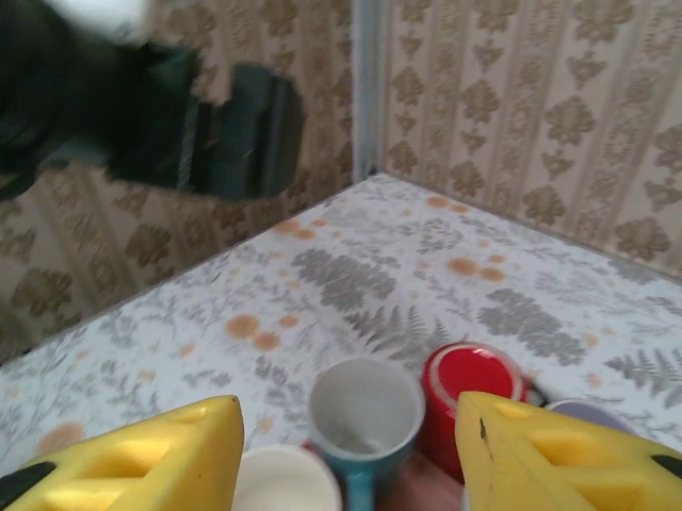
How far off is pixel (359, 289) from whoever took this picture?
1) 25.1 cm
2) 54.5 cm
2
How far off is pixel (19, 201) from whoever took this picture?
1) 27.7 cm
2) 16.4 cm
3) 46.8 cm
3
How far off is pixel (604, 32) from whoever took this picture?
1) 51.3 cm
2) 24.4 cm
1
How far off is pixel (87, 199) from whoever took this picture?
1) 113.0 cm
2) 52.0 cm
2
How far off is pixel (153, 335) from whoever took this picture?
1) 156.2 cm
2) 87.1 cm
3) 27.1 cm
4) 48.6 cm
4
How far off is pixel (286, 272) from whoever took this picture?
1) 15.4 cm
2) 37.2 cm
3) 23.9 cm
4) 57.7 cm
4
